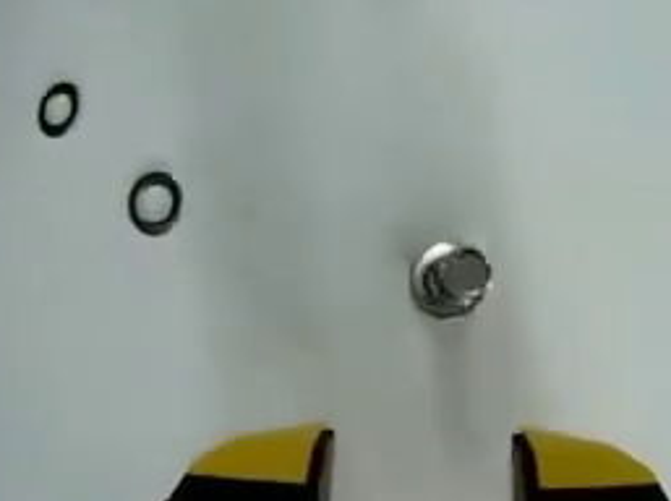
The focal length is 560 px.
### How wide does the hand have to open to take the small bolt?
0.021 m

### Quick check: how far is the washers @ (155, 202) from the small bolt @ (450, 280)?
0.088 m

### What's the distance from my viewpoint to the washers?
0.151 m

